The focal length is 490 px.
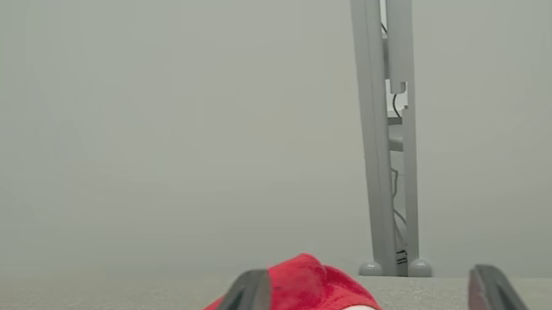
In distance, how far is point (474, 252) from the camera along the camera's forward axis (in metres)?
0.640

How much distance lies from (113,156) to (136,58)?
0.488ft

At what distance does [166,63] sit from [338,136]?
0.810ft

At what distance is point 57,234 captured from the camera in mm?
819

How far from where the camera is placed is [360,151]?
65.9 centimetres

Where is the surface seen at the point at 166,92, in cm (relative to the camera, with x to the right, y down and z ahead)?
(-14.4, -8.4, 70.8)

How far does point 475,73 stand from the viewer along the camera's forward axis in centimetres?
58.3

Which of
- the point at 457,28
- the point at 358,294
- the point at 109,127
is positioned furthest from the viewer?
the point at 109,127

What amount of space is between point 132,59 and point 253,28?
0.173 m

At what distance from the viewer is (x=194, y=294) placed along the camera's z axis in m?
0.416

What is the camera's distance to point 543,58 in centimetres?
54.8

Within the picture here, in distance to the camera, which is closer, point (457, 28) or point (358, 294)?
point (358, 294)

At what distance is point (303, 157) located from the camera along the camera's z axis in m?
0.683

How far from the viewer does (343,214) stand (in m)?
0.689

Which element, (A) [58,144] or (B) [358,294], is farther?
(A) [58,144]

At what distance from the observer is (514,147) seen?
1.925 ft

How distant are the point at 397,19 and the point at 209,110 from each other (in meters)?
0.277

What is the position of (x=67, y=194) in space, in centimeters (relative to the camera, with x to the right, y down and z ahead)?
(-30.8, 6.1, 79.3)

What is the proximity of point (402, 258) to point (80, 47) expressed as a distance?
1.735 feet

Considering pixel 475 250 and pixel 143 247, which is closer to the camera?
pixel 475 250

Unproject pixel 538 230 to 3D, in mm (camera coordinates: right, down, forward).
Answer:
(347, 99, 601)

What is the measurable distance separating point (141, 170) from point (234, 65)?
212mm

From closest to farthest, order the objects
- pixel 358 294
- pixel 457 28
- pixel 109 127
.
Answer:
pixel 358 294 → pixel 457 28 → pixel 109 127
